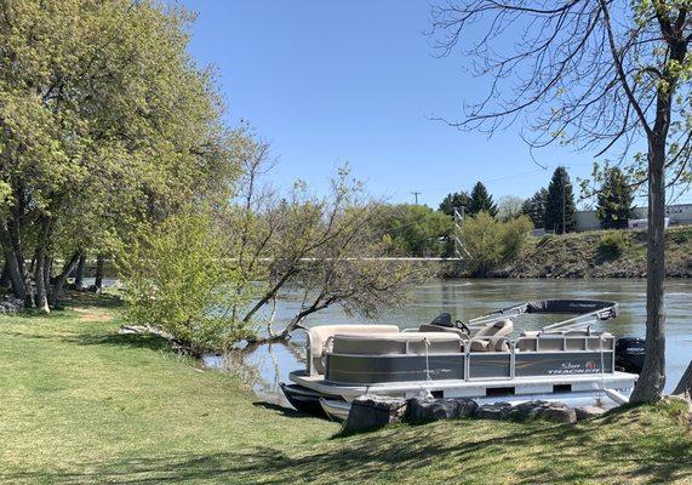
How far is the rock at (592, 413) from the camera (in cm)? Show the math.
Edge pixels: (575, 415), (604, 409)
Real span ≈ 31.5 cm
Span in the image = sqrt((604 - 575)^2 + (415 - 409)^2) = 30 px
Focal length ≈ 640 px
Distance from the camera = focal length * real span / span in the image = 640 * 31.5 / 30 = 672.0 cm
